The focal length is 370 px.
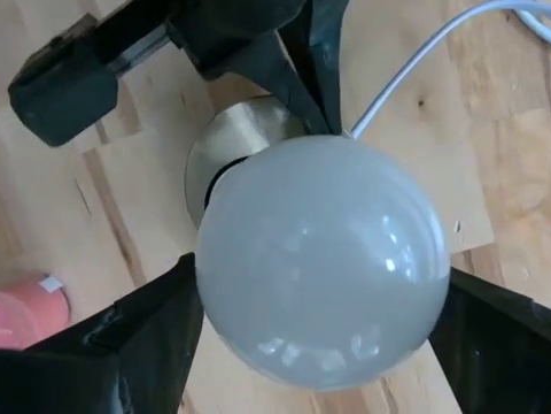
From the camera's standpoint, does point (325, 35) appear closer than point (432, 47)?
Yes

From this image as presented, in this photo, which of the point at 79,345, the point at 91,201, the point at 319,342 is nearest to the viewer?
the point at 79,345

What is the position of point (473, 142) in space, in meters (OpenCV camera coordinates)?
(0.110, -0.036, 0.205)

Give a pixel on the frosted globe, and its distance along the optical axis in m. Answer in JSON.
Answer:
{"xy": [323, 260], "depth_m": 0.077}

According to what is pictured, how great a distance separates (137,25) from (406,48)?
5.49 inches

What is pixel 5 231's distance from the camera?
23.8cm

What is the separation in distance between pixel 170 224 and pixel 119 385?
6.87 inches

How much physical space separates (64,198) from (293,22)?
0.573ft

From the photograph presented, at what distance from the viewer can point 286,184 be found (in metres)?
0.079

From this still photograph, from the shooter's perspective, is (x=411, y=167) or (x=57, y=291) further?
(x=57, y=291)

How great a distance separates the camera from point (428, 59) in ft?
0.654

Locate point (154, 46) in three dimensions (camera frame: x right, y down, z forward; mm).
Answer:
(-44, -58, 134)

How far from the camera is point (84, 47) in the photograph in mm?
111

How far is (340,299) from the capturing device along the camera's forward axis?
0.256ft

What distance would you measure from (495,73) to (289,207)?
7.11 inches

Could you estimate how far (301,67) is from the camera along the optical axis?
163 mm

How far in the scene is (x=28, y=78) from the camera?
113 mm

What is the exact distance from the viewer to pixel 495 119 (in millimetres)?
202
